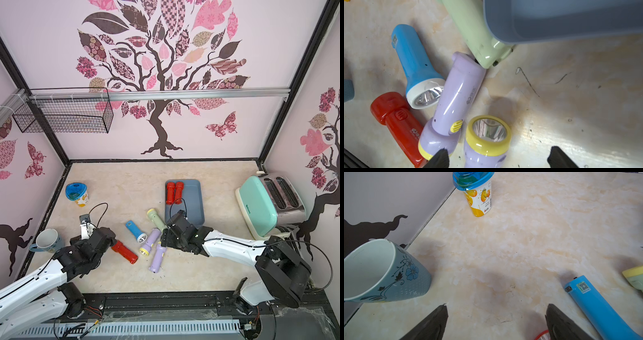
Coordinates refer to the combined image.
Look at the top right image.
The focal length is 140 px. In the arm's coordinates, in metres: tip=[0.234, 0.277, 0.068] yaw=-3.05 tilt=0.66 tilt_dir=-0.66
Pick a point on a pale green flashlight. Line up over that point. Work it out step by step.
Pale green flashlight: pixel (465, 13)
Where the gripper would land: (527, 128)
Offset right in the image ≈ -0.050 m
Offset up in the image ≈ 0.109 m
Image right, in the arm's axes = (cos(yaw), sin(yaw)) = (cos(-3.05), sin(-3.05)) = (-0.996, -0.091)
Image up, in the arm's axes = (-sin(yaw), cos(yaw)) = (0.091, -0.996)
Move = offset right × image right + offset up × image up = -0.050 × (-0.996, -0.091) + 0.109 × (0.091, -0.996) = (0.060, -0.104) m
Goal = tip + move = (0.234, 0.277) + (0.060, -0.104) = (0.294, 0.173) m
Length of the move = √(0.060² + (-0.104)²) = 0.120 m
Lined up already (within 0.02 m)? 0.120 ≥ 0.02, so no
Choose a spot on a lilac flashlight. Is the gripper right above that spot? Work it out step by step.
Lilac flashlight: pixel (484, 163)
Where the gripper would land: (527, 128)
Offset right in the image ≈ -0.026 m
Offset up in the image ≈ -0.022 m
Image right, in the arm's axes = (cos(yaw), sin(yaw)) = (cos(-3.05), sin(-3.05)) = (-0.996, -0.091)
Image up, in the arm's axes = (-sin(yaw), cos(yaw)) = (0.091, -0.996)
Move = offset right × image right + offset up × image up = -0.026 × (-0.996, -0.091) + (-0.022) × (0.091, -0.996) = (0.024, 0.024) m
Goal = tip + move = (0.234, 0.277) + (0.024, 0.024) = (0.258, 0.301) m
Length of the move = √(0.024² + 0.024²) = 0.034 m
Lined up (within 0.02 m)? 0.034 ≥ 0.02, so no
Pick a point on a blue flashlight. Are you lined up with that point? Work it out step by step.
Blue flashlight: pixel (414, 62)
Where the gripper would land: (527, 128)
Offset right in the image ≈ -0.139 m
Offset up in the image ≈ 0.069 m
Image right, in the arm's axes = (cos(yaw), sin(yaw)) = (cos(-3.05), sin(-3.05)) = (-0.996, -0.091)
Image up, in the arm's axes = (-sin(yaw), cos(yaw)) = (0.091, -0.996)
Move = offset right × image right + offset up × image up = -0.139 × (-0.996, -0.091) + 0.069 × (0.091, -0.996) = (0.145, -0.056) m
Goal = tip + move = (0.234, 0.277) + (0.145, -0.056) = (0.379, 0.221) m
Length of the move = √(0.145² + (-0.056)²) = 0.155 m
Lined up (within 0.02 m)? 0.155 ≥ 0.02, so no
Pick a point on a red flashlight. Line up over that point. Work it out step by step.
Red flashlight: pixel (399, 125)
Where the gripper would land: (527, 128)
Offset right in the image ≈ -0.183 m
Offset up in the image ≈ -0.017 m (measured parallel to the ground, though from here the point appears above the landing spot)
Image right, in the arm's axes = (cos(yaw), sin(yaw)) = (cos(-3.05), sin(-3.05)) = (-0.996, -0.091)
Image up, in the arm's axes = (-sin(yaw), cos(yaw)) = (0.091, -0.996)
Move = offset right × image right + offset up × image up = -0.183 × (-0.996, -0.091) + (-0.017) × (0.091, -0.996) = (0.181, 0.034) m
Goal = tip + move = (0.234, 0.277) + (0.181, 0.034) = (0.415, 0.311) m
Length of the move = √(0.181² + 0.034²) = 0.184 m
Lined up already (within 0.02 m)? 0.184 ≥ 0.02, so no
